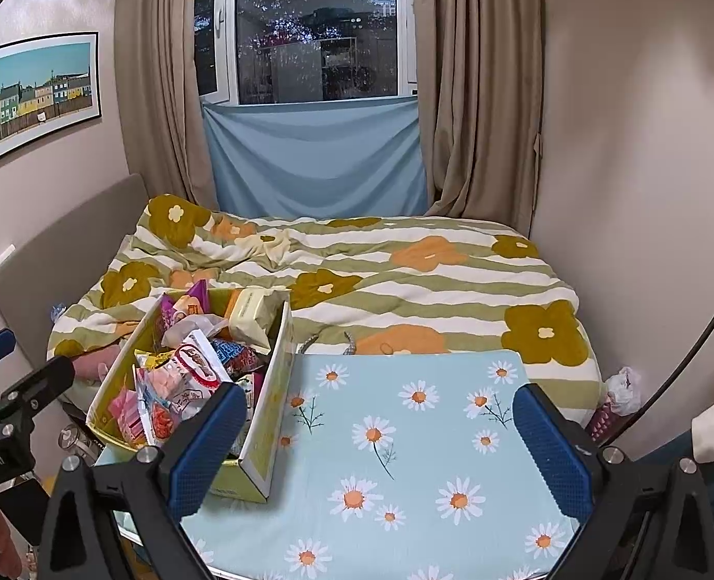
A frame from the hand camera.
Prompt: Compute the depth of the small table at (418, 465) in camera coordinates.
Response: Around 366 mm.

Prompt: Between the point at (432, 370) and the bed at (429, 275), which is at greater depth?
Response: The bed at (429, 275) is the more distant one.

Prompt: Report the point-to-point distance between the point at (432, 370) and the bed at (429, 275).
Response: It comes to 589 mm.

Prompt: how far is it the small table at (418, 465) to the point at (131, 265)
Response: Approximately 1295 mm.

